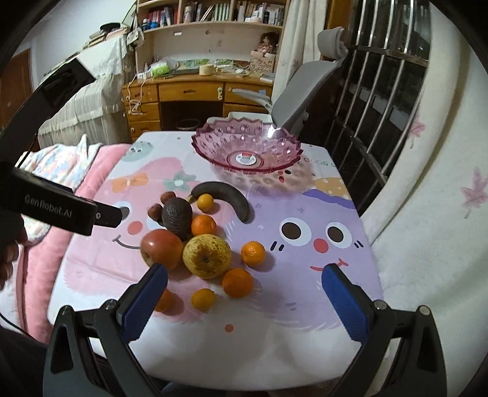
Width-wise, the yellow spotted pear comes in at 2.9 in.
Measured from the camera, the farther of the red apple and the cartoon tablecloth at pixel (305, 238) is the cartoon tablecloth.
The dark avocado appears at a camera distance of 11.8 in.
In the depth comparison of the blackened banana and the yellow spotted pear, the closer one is the yellow spotted pear.
